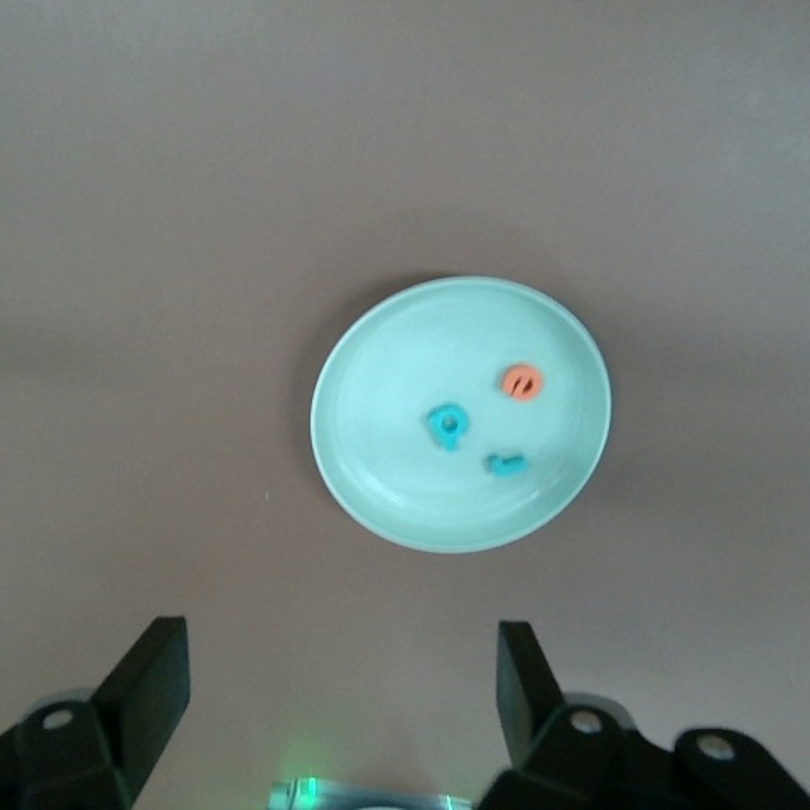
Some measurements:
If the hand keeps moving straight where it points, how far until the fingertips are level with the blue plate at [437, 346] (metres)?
0.276
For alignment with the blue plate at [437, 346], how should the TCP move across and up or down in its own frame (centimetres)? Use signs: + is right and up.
(4.4, 6.8)
